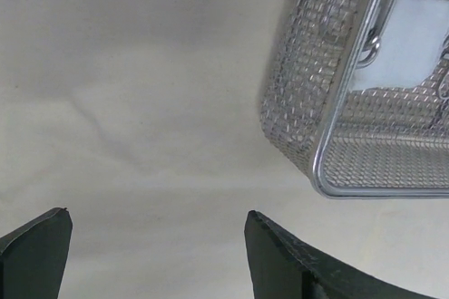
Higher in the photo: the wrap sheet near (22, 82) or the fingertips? the wrap sheet near (22, 82)
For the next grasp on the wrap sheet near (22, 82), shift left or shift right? left
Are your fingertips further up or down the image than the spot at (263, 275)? up
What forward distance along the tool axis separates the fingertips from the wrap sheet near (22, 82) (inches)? 2.9 in
